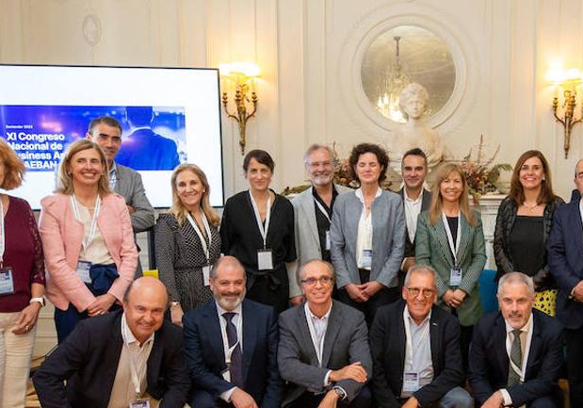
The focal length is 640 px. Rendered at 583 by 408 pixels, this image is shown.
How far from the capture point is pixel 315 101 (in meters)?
6.21

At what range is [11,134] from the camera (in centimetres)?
531

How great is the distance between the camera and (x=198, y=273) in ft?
12.0

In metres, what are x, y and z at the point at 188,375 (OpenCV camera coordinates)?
(-0.50, 0.84, 3.10)

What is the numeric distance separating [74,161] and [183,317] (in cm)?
95

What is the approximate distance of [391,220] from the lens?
3.84 m

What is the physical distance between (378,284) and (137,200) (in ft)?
5.07

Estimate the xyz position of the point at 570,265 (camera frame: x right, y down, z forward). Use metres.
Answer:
(1.53, 0.34, 3.42)

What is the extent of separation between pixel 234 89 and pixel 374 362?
344 cm

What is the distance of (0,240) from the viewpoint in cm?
290

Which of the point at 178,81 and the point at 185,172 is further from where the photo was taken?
the point at 178,81

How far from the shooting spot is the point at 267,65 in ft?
20.0

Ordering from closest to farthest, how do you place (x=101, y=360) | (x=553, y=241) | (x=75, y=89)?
(x=101, y=360), (x=553, y=241), (x=75, y=89)

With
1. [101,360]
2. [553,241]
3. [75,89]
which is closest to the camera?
[101,360]

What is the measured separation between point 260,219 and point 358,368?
1.15 m

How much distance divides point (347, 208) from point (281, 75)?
8.62ft

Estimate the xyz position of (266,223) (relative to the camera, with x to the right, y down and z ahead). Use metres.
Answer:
(-0.15, 0.12, 3.86)

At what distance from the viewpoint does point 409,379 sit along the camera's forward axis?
130 inches

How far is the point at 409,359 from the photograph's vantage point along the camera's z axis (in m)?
3.30

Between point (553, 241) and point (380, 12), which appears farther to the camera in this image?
point (380, 12)

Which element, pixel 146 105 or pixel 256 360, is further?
pixel 146 105

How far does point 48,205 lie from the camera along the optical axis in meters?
3.21

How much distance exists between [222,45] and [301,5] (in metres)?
0.83
